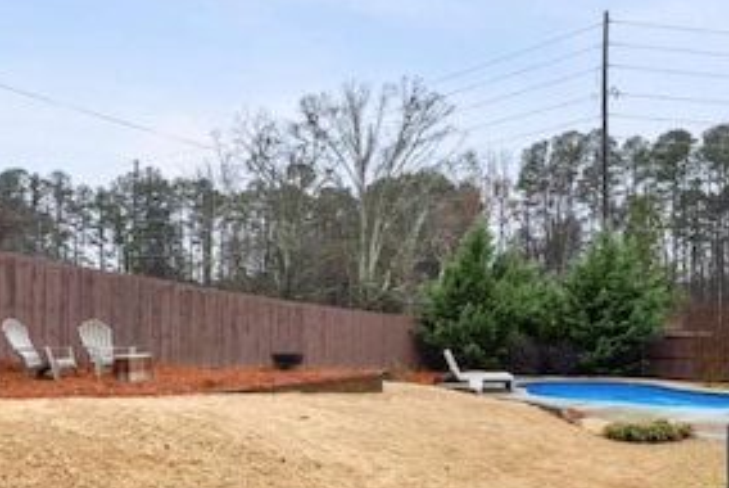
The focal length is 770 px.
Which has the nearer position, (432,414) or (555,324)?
(432,414)

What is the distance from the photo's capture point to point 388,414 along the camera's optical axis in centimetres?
771

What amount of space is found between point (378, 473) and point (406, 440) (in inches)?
52.9

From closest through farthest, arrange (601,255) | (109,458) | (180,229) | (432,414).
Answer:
(109,458), (432,414), (601,255), (180,229)

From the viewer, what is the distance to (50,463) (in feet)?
13.3

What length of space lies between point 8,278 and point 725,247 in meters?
23.7

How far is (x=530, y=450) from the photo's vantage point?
7217 millimetres

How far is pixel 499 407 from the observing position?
32.9 ft

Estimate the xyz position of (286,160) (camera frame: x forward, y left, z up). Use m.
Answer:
(25.25, 2.36, 2.54)

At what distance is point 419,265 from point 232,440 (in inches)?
829

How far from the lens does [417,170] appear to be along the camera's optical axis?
2517 cm

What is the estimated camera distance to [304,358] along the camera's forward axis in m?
16.2

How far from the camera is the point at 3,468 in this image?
12.6ft

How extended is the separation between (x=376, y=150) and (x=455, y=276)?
7561 millimetres

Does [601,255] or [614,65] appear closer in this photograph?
[601,255]

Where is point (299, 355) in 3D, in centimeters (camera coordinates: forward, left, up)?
(1509, 123, -222)

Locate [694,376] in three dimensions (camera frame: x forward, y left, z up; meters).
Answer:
(17.20, -7.79, -3.11)

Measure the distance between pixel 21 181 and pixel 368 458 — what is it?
991 inches

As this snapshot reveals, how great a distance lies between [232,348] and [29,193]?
1647cm

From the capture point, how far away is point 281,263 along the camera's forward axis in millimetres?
24659

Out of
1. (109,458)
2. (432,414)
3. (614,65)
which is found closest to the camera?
(109,458)

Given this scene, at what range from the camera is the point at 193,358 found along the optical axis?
532 inches
